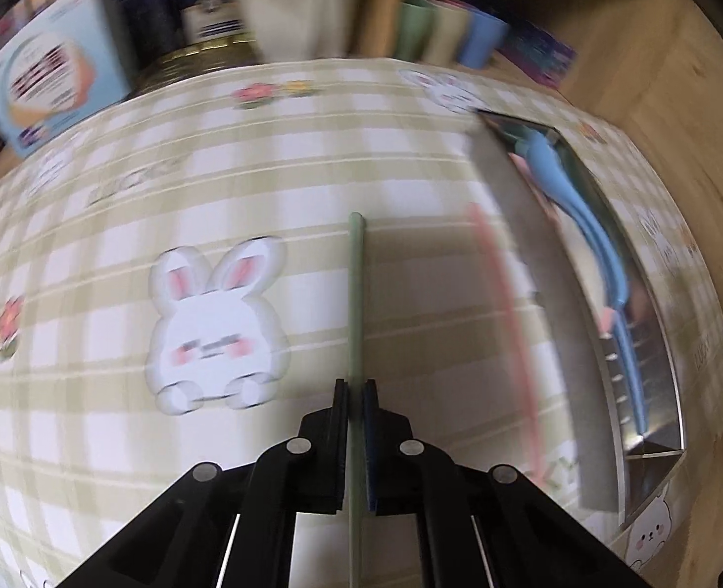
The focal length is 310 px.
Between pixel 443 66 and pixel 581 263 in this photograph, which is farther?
pixel 443 66

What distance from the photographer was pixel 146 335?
0.13m

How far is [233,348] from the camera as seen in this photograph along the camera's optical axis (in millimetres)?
135

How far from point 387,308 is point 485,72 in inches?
19.04

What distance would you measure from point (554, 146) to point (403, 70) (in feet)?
0.62

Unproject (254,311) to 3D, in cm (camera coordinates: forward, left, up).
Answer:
(14.4, 5.3, -0.8)

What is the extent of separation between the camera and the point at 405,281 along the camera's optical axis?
16.0 cm

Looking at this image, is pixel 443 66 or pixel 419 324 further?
pixel 443 66

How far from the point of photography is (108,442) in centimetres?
10.3

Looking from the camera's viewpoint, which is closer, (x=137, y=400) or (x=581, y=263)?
(x=137, y=400)

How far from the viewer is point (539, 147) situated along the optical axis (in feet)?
0.58

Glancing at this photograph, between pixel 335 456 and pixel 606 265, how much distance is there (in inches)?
7.52

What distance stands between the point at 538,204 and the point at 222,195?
0.622 ft

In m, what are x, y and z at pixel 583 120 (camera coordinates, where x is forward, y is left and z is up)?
(0.334, -0.359, 0.286)

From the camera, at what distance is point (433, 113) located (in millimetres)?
240

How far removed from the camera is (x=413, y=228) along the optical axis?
6.92 inches

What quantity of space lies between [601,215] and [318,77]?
11.28 inches

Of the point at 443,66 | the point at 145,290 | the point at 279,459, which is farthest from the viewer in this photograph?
the point at 443,66

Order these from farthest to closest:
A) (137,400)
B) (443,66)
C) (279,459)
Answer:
(443,66) → (137,400) → (279,459)

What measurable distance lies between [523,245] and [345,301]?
118mm

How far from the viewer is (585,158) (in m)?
0.27

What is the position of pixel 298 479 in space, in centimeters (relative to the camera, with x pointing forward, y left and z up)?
(6.8, 1.6, -4.8)

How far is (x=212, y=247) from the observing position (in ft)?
0.51
